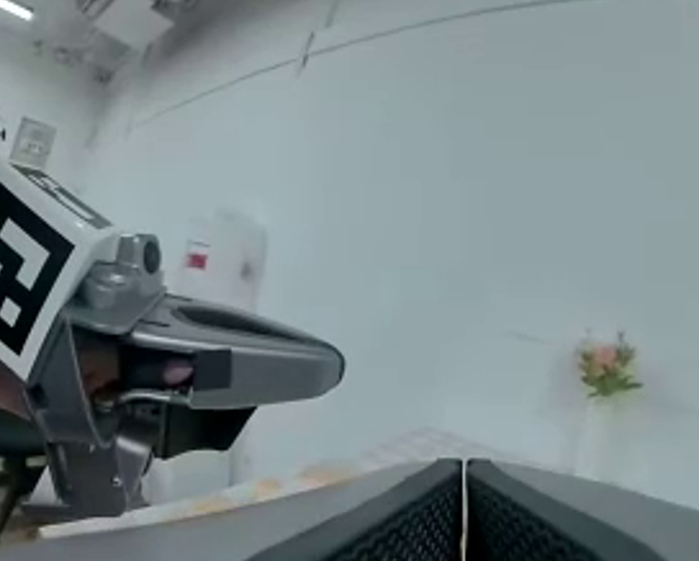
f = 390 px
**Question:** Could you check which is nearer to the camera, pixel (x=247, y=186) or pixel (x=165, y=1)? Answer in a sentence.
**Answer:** Pixel (x=247, y=186) is closer.

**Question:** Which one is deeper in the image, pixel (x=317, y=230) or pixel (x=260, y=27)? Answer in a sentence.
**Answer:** That's pixel (x=260, y=27).

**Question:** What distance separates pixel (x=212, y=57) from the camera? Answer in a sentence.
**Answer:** I'd estimate 235 centimetres.

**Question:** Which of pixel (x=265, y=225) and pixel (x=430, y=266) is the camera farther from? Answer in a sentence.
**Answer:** Pixel (x=265, y=225) is farther.

